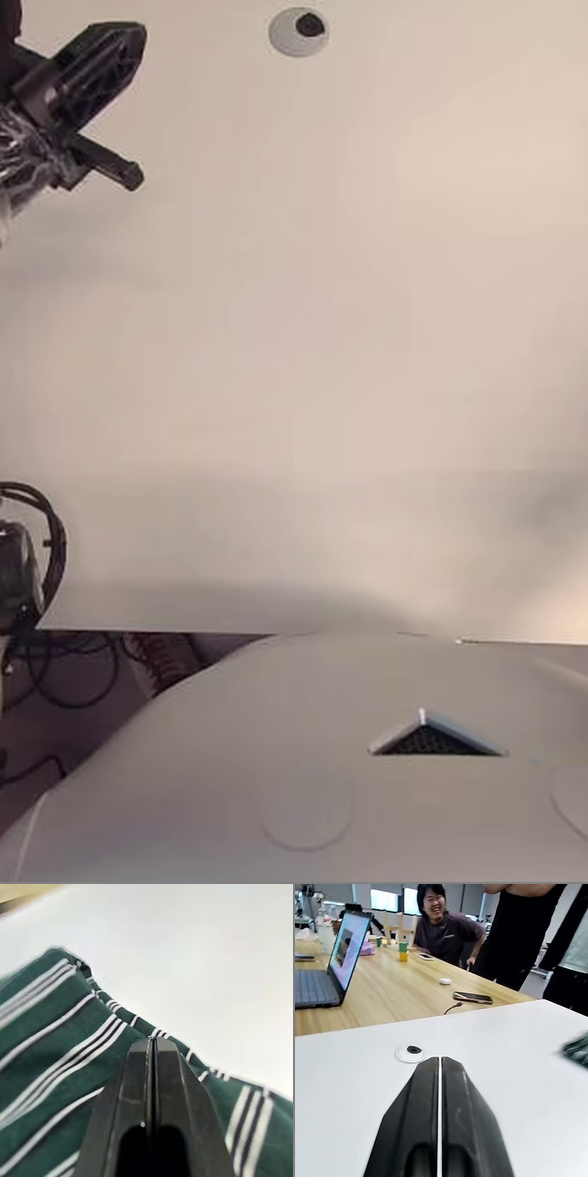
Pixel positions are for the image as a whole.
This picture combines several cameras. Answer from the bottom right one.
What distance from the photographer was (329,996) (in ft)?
1.570

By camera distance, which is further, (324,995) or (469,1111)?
(324,995)

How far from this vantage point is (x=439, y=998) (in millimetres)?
625

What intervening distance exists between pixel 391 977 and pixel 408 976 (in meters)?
0.079

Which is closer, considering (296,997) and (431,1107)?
(431,1107)

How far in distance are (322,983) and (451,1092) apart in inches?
24.48

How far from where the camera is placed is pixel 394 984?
2.196 feet

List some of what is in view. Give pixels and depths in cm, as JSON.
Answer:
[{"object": "laptop", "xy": [302, 976], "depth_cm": 57.6}, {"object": "phone", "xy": [472, 997], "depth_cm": 65.8}]

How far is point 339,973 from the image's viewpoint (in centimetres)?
51.6

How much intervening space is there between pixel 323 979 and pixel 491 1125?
669mm

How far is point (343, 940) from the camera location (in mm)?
544

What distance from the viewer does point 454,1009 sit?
1.842 feet

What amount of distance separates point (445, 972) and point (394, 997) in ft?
1.592

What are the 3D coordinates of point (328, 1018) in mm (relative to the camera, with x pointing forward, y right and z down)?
(411, -255, -27)

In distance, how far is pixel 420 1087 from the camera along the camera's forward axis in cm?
6.8

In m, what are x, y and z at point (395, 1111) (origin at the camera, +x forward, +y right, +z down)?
(0.060, -0.016, 0.028)

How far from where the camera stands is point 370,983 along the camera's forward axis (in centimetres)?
64.0
